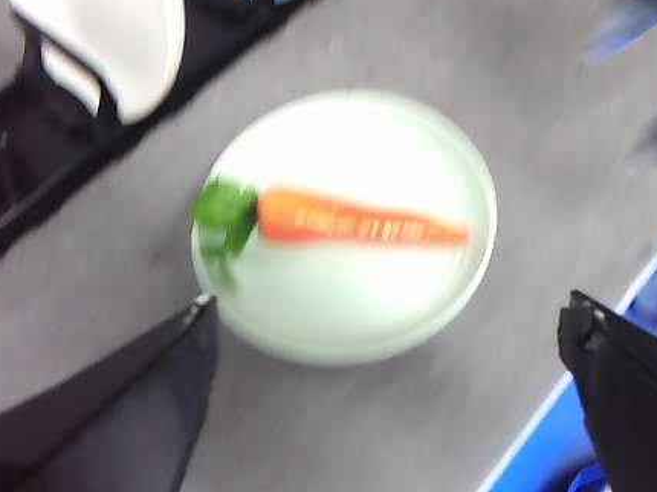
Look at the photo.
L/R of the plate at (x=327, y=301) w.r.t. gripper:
left
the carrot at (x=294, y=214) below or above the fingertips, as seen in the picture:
above
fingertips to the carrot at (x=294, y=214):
13.0 inches
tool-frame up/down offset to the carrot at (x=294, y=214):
4.4 inches down
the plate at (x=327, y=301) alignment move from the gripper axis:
1.6 inches left; 6.5 inches down
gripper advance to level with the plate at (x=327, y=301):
11.1 inches
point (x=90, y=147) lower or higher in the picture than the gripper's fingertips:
higher
